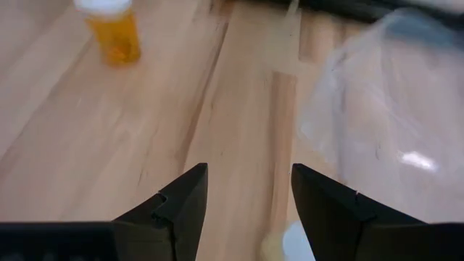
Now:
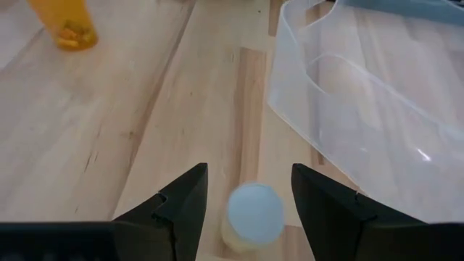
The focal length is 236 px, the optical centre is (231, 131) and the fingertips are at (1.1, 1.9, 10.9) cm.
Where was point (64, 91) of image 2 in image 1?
[114, 107]
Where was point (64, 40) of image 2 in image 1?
[113, 53]
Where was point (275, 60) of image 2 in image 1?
[305, 86]
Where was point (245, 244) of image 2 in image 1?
out of view
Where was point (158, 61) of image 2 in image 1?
[198, 80]
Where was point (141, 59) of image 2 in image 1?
[181, 76]
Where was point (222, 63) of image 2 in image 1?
[256, 85]
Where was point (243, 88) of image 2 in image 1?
[276, 113]
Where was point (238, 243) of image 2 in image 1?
out of view
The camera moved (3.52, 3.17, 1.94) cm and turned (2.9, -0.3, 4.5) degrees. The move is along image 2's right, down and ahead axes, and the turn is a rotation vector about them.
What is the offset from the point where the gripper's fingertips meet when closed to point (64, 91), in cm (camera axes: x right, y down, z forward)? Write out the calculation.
In image 1: (114, 107)
Lens distortion: small
Corrected for the turn = (114, 107) rotated by (-2.9, 0.3, -4.5) degrees = (115, 128)
Disparity in x = 115 − 64 = 51 px
Pixels from centre = 115 − 231 = -116 px
Depth = (focal length × move right − pixels from centre × move ahead) ÷ disparity = (236 × 3.52 − (-116) × 1.94) ÷ 51 = (830.72 − (-225.04)) ÷ 51 = 1055.76 ÷ 51 = 20.7 cm
Right of the camera ≈ -14.8 cm
Down from the camera ≈ -3.6 cm
From the fingertips = (right, down, depth) − fingertips = (-14.8, -3.6, 20.7) − (1.1, 1.9, 10.9) = (-15.9, -5.5, 9.8) cm
Between the fingers? no
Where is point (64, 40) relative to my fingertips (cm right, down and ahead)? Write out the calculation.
In image 1: (113, 53)
Lens distortion: small
Corrected for the turn = (113, 53) rotated by (-2.9, 0.3, -4.5) degrees = (111, 75)
Disparity in x = 111 − 64 = 47 px
Pixels from centre = 111 − 231 = -120 px
Depth = (focal length × move right − pixels from centre × move ahead) ÷ disparity = (236 × 3.52 − (-120) × 1.94) ÷ 47 = (830.72 − (-232.8)) ÷ 47 = 1063.52 ÷ 47 = 22.6 cm
Right of the camera ≈ -16.2 cm
Down from the camera ≈ -8.9 cm
From the fingertips = (right, down, depth) − fingertips = (-16.2, -8.9, 22.6) − (1.1, 1.9, 10.9) = (-17.3, -10.8, 11.7) cm
Between the fingers? no
